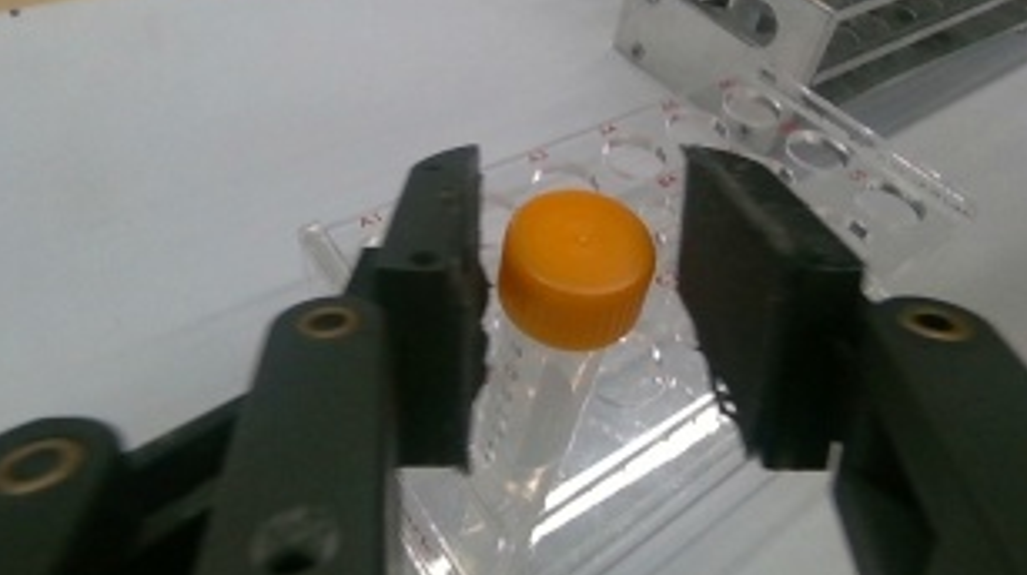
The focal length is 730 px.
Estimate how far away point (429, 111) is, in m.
0.32
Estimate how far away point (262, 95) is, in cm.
31.3
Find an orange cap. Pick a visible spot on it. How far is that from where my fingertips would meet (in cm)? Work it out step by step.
Where the fingertips would meet: pixel (572, 209), depth ≈ 11.2 cm
Orange cap: pixel (580, 255), depth ≈ 8.3 cm
Ahead = object depth − fingertip depth = 8.3 − 11.2 = -2.9 cm
Right of the fingertips ≈ -0.2 cm
Down from the fingertips ≈ 0.5 cm
Straight-line distance = √(ahead² + right² + down²) = √((-2.9)² + (-0.2)² + 0.5²) = 2.9 cm
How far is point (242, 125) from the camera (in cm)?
29.7
